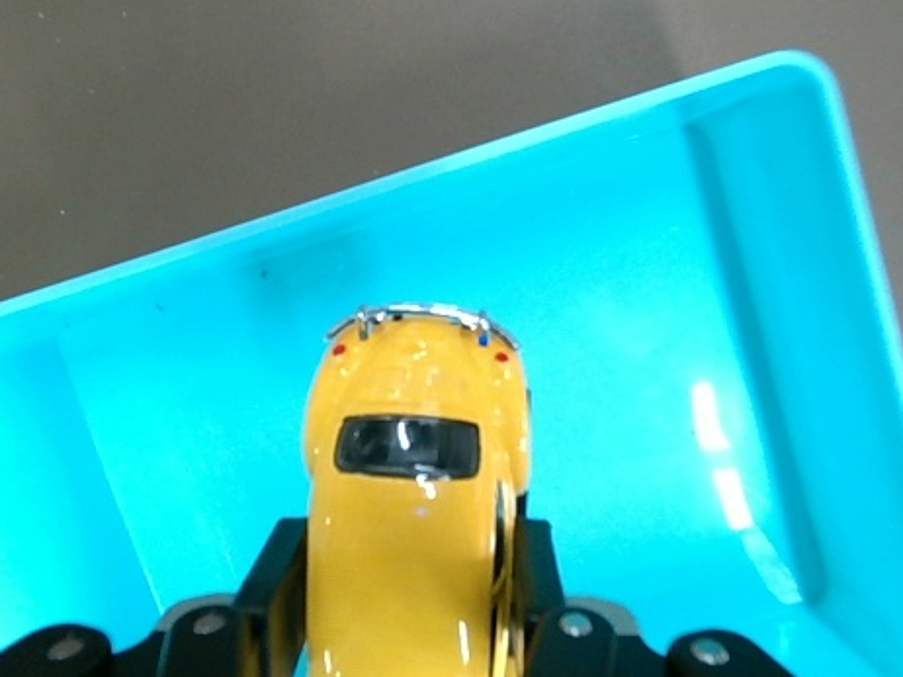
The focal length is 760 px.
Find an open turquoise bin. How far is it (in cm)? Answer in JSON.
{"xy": [823, 384], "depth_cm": 27.7}
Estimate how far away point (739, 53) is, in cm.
30.4
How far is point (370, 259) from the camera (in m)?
0.323
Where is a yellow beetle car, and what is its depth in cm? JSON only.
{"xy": [415, 550], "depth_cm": 13.8}
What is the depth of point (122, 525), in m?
0.343
